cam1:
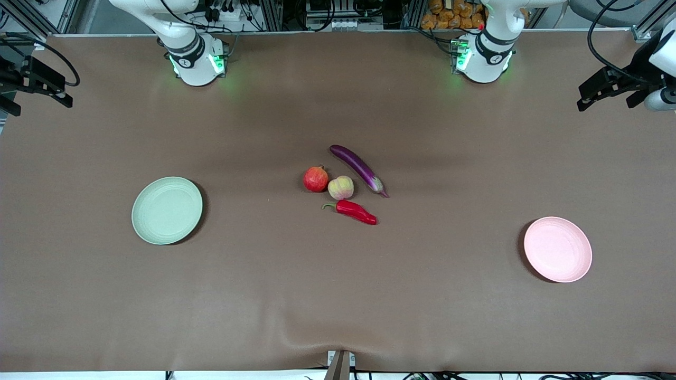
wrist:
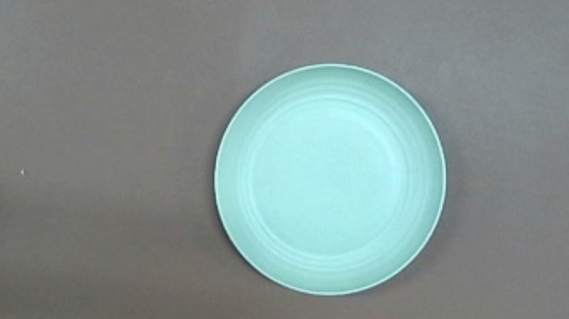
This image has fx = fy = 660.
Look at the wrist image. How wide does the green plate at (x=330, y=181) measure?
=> About 22.6cm
